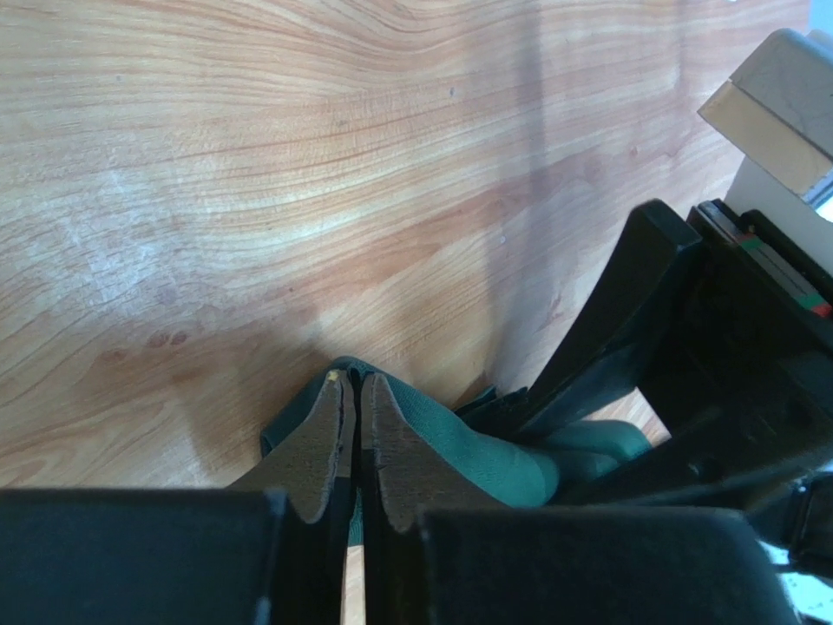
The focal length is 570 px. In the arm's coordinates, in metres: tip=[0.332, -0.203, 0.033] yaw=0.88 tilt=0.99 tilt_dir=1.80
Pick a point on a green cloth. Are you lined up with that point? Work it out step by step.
Green cloth: at (516, 471)
Spot straight below the gripper: (298, 371)
Gap right in the picture ~ 0.068 m
Gap up in the picture ~ -0.040 m
Picture right, in the arm's axes = (cos(yaw), sin(yaw)) = (cos(0.88), sin(0.88)) = (0.637, 0.771)
Picture up, in the arm's axes = (-sin(yaw), cos(yaw)) = (-0.771, 0.637)
Move = gap right * picture right + gap up * picture up = 0.068 * (0.637, 0.771) + (-0.040) * (-0.771, 0.637) = (0.074, 0.027) m
New position = tip + move = (0.332, -0.203) + (0.074, 0.027) = (0.406, -0.176) m
Length of the move = sqrt(0.074**2 + 0.027**2) = 0.079 m
Lined up (within 0.02 m)? 0.079 >= 0.02, so no
